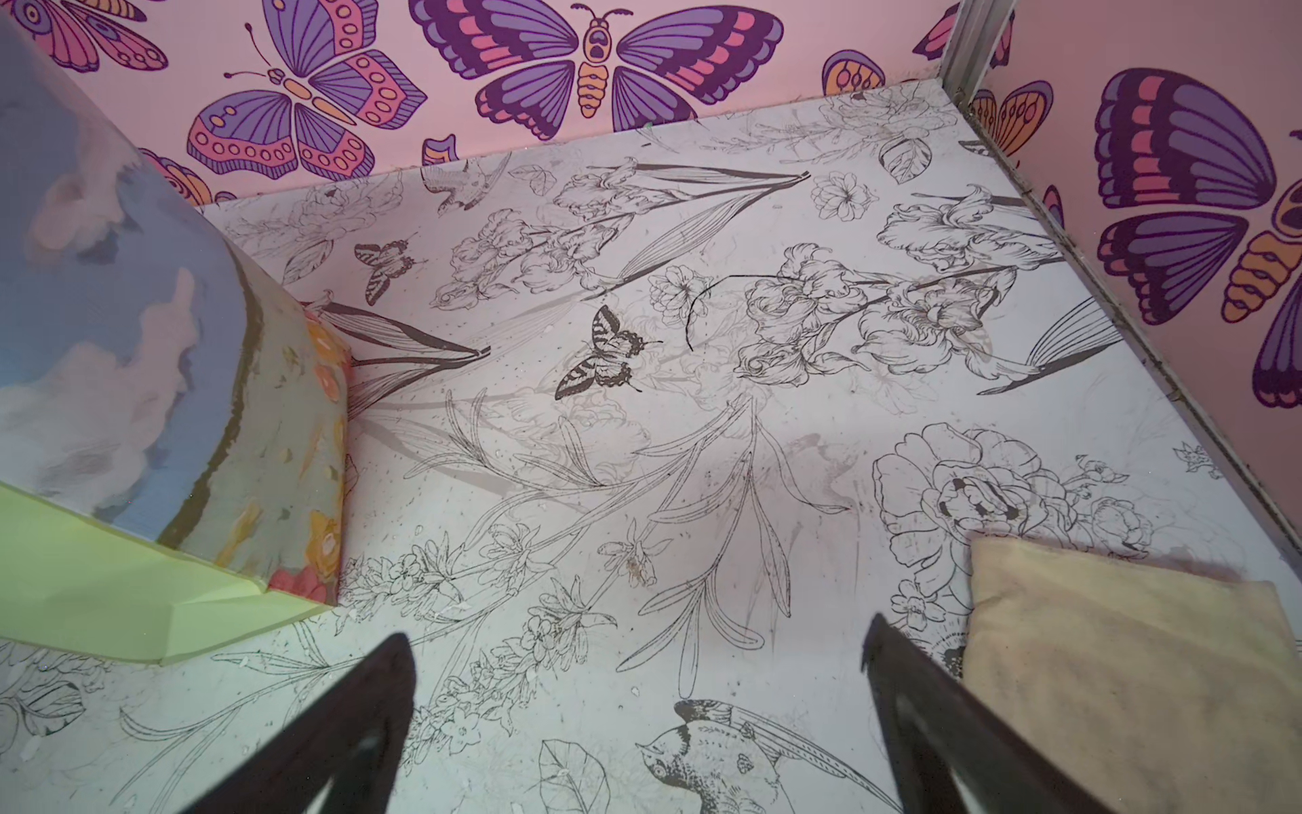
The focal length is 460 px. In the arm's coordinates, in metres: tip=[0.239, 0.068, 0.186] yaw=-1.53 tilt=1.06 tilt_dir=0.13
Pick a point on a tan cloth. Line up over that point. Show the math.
Tan cloth: pixel (1136, 665)
Going straight down, the gripper lands at: (697, 703)
Gap right in the picture ≈ 0.208 m
Gap up in the picture ≈ 0.014 m
Picture right, in the arm's axes = (cos(yaw), sin(yaw)) = (cos(-1.53), sin(-1.53)) = (0.041, -0.999)
Picture up, in the arm's axes = (-sin(yaw), cos(yaw)) = (0.999, 0.041)
Move = gap right × picture right + gap up × picture up = 0.208 × (0.041, -0.999) + 0.014 × (0.999, 0.041) = (0.023, -0.207) m
Goal = tip + move = (0.239, 0.068) + (0.023, -0.207) = (0.262, -0.139) m
Length of the move = √(0.023² + (-0.207)²) = 0.208 m
Lined up to begin with (within 0.02 m)? 0.208 ≥ 0.02, so no
